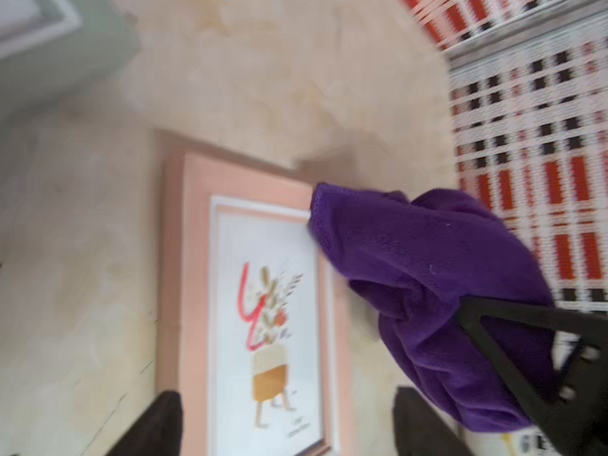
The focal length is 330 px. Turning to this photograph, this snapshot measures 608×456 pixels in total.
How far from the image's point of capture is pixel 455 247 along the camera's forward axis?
0.693ft

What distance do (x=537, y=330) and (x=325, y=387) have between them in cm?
14.6

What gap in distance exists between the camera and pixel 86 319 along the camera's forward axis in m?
0.14

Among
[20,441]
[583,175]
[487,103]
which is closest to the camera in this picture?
[20,441]

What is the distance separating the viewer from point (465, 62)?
673 millimetres

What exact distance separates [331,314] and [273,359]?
2.62 inches

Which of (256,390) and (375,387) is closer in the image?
(256,390)

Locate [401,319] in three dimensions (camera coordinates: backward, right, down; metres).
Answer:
(-0.243, 0.068, 0.060)

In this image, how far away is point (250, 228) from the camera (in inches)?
8.72

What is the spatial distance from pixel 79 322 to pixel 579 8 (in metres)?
0.79

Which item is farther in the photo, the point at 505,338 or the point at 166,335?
the point at 505,338

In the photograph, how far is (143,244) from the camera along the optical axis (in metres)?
0.17

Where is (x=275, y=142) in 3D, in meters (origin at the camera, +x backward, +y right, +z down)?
(-0.253, -0.022, -0.062)

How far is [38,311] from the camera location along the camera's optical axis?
5.15 inches

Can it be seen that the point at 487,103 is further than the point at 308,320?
Yes

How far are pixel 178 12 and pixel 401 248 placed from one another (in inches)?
7.70

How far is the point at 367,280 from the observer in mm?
250

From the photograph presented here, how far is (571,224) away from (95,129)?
2.233 feet

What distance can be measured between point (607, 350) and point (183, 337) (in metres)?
0.21

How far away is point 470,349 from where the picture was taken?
214 millimetres

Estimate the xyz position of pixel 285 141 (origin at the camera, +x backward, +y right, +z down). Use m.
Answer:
(-0.263, -0.015, -0.065)

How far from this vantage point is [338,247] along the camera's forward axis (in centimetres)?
25.0

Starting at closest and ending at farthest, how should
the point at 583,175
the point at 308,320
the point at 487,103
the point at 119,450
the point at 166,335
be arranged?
the point at 119,450 < the point at 166,335 < the point at 308,320 < the point at 583,175 < the point at 487,103
